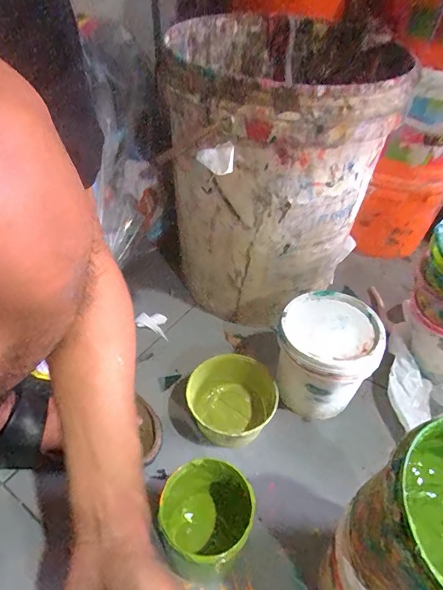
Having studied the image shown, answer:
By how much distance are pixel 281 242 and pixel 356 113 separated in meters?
0.177

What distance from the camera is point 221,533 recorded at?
42.2 cm

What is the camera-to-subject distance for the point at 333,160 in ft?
1.454

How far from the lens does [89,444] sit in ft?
1.068

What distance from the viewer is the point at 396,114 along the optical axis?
1.409 feet

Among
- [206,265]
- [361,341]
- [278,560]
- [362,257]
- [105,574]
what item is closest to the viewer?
[105,574]

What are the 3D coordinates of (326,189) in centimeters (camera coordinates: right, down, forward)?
(12.2, -12.3, 47.0)

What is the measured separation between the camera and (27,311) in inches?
7.11

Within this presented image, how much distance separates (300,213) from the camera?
49.4cm

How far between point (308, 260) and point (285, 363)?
0.505 ft

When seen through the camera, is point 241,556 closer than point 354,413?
Yes

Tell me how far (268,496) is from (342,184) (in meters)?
0.374

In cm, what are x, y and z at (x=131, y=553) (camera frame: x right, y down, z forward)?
(-6.5, 18.5, 29.0)

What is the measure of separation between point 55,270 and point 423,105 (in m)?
0.633

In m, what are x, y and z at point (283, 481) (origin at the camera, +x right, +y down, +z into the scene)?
(0.073, 0.222, 0.482)

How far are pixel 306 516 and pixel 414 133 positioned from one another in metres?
0.549

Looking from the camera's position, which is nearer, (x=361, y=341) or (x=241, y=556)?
(x=241, y=556)

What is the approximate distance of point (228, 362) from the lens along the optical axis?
0.534 meters

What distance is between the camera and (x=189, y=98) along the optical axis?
0.429 metres

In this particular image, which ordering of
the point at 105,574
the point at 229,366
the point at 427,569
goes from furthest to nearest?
the point at 229,366 → the point at 105,574 → the point at 427,569

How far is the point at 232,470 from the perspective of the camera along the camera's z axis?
1.314 ft

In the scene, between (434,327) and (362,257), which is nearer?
(434,327)

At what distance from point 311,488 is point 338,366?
0.499 ft
